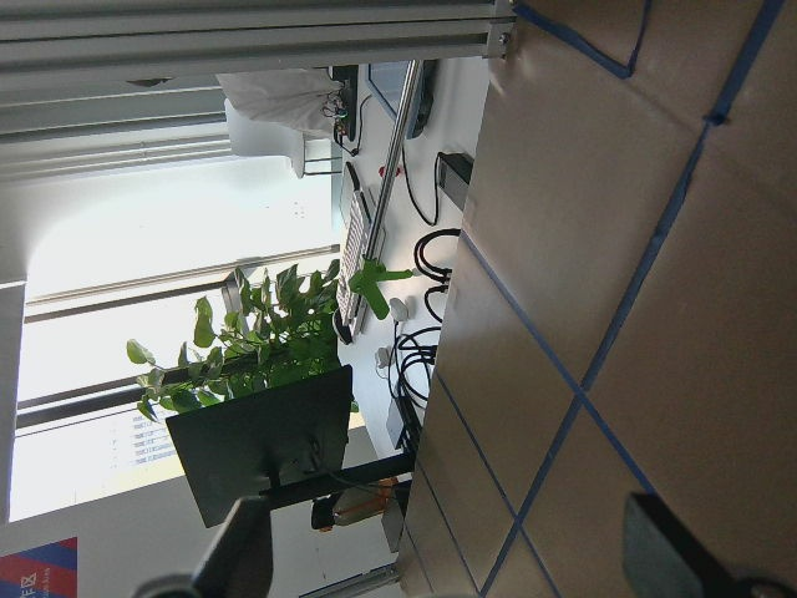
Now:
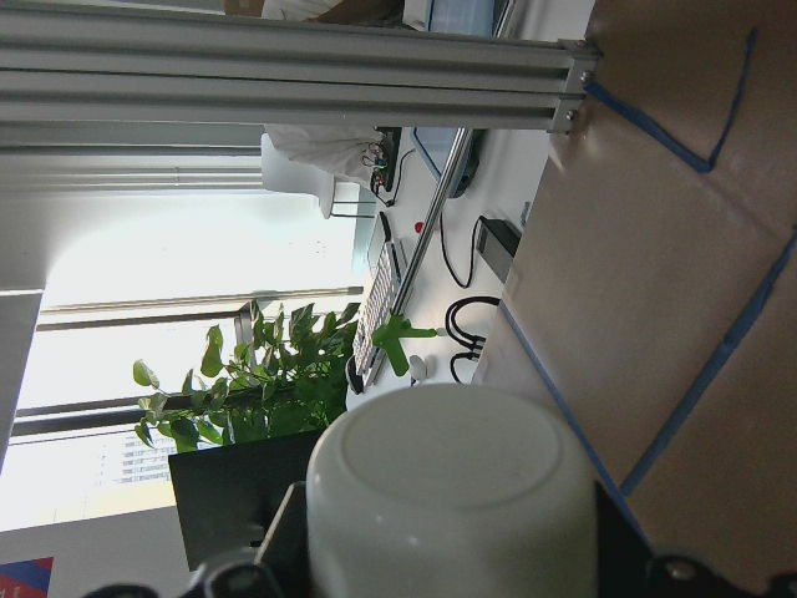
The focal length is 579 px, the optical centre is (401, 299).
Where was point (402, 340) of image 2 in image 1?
[380, 284]
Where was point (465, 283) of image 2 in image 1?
[432, 221]
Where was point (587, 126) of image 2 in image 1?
[519, 48]
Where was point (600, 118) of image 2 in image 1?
[531, 39]
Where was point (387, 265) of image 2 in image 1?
[359, 214]
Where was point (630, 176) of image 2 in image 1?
[562, 90]
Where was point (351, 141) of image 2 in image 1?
[311, 94]
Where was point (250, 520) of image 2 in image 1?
[257, 471]
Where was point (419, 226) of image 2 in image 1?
[382, 169]
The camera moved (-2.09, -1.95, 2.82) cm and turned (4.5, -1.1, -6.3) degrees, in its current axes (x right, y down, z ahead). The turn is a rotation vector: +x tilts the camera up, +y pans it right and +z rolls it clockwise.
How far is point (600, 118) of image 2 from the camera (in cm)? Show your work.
Match in image 1: (531, 39)
Lens distortion: small
Without the rotation = (531, 39) rotated by (-4.5, 1.1, 6.3) degrees = (563, 107)
Shift in x = 563 - 600 = -37 px
Pixels from centre = 563 - 401 = 162 px
Depth = (focal length * move right - pixels from centre * move ahead) / shift = (579 * (-2.09) - 162 * 2.82) / (-37) = (-1210.11 - 456.84) / (-37) = -1666.95 / (-37) = 45.1 cm
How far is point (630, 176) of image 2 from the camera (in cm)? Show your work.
Match in image 1: (562, 90)
Lens distortion: small
Without the rotation = (562, 90) rotated by (-4.5, 1.1, 6.3) degrees = (589, 158)
Shift in x = 589 - 630 = -41 px
Pixels from centre = 589 - 401 = 188 px
Depth = (focal length * move right - pixels from centre * move ahead) / shift = (579 * (-2.09) - 188 * 2.82) / (-41) = (-1210.11 - 530.16) / (-41) = -1740.27 / (-41) = 42.4 cm
